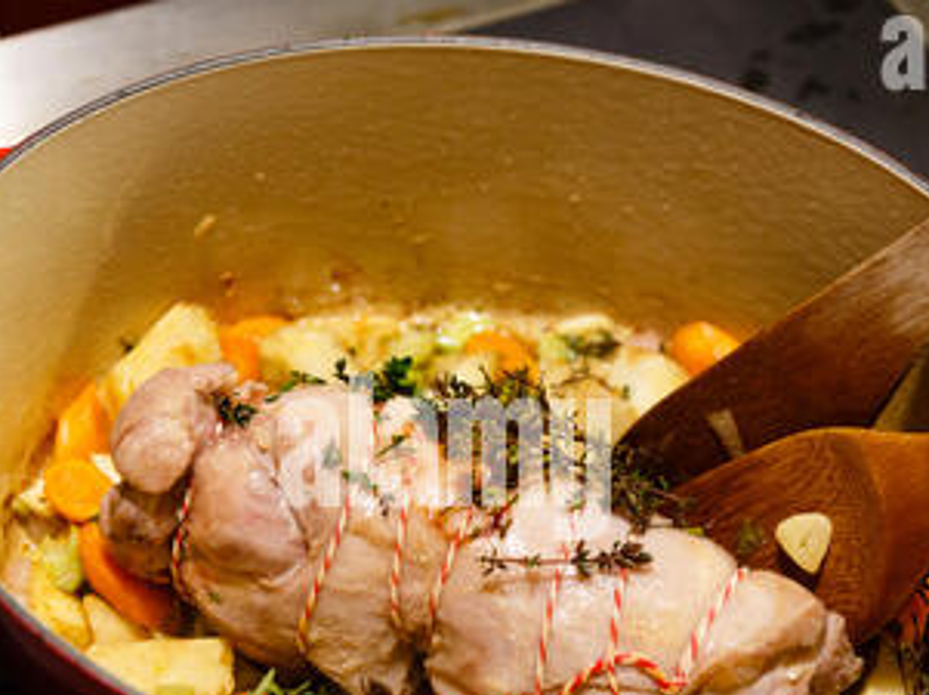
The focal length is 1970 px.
Query: Please identify which of the point at 859,69 and the thyme sprig at 578,560 is nearest the camera.
[1] the point at 859,69 [2] the thyme sprig at 578,560
Result: 2
Query: How much distance lies between the thyme sprig at 578,560 and the carrot slice at 121,582, point to point?
[1] 41.5 cm [2] 7.7 cm [3] 23.6 cm [4] 13.5 cm
Result: 4
Query: For this image, determine the depth of the point at 797,628.
[1] 47.9 cm [2] 75.6 cm
Result: 1
